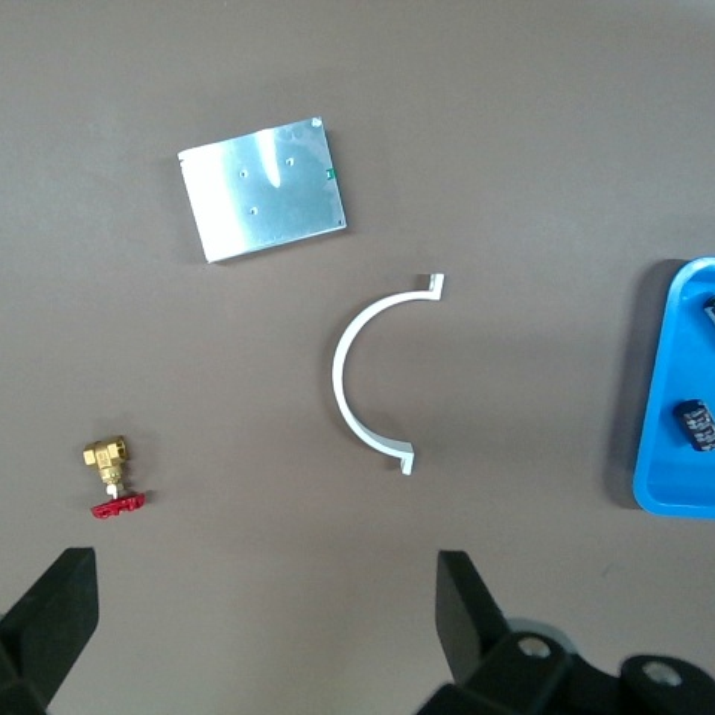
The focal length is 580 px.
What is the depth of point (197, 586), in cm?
61.2
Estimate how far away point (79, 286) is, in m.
0.557
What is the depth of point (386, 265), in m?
0.565
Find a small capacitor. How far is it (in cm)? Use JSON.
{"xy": [693, 416], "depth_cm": 57.5}
